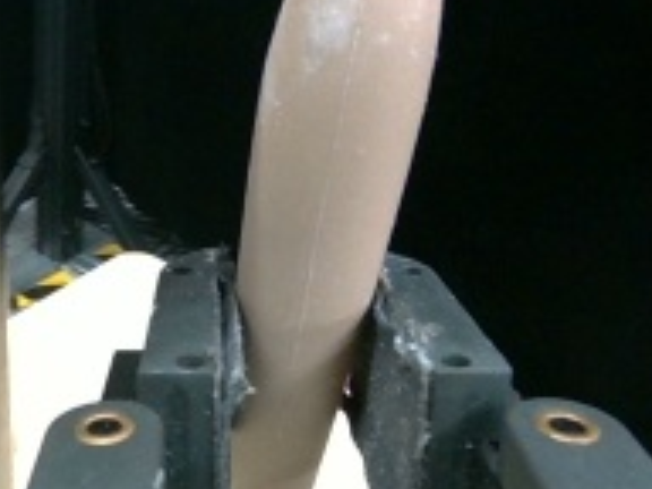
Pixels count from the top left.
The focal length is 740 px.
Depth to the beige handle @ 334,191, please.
8.5 centimeters
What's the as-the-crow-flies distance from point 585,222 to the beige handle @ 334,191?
101.2 centimeters
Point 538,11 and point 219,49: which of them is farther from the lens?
point 219,49
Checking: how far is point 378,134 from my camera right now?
8.2 centimeters
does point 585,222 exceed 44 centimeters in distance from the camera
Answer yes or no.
yes
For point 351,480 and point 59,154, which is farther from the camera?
point 59,154
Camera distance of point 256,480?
10.8 centimeters
